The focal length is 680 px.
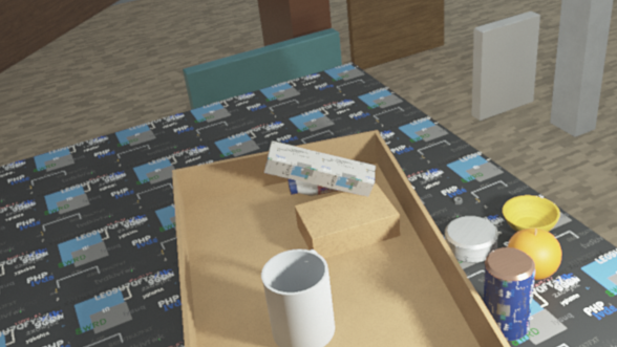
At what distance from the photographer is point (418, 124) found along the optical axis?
4.877ft

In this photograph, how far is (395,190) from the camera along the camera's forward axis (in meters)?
1.26

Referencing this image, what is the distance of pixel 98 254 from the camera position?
1.22 metres

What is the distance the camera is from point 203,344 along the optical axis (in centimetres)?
101.4

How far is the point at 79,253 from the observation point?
4.043ft

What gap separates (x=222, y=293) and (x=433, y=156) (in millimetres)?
525

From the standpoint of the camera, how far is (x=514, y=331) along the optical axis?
94.1 cm

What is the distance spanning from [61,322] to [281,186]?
464 mm

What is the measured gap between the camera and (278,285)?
100.8 cm

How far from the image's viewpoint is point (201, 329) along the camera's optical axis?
3.407 feet

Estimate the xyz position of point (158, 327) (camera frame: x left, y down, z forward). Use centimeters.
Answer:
(22.7, 23.5, 105.7)

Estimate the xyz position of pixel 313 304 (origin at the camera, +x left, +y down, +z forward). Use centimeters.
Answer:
(-0.7, 17.8, 93.3)

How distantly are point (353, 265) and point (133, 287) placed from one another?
0.36 meters

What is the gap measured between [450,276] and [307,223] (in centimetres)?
25.8

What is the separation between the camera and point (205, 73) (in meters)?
2.42

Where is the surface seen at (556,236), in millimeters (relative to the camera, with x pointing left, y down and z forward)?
(-415, 105, 1130)

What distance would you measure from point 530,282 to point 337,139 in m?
0.53

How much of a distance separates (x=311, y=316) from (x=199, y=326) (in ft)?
0.66
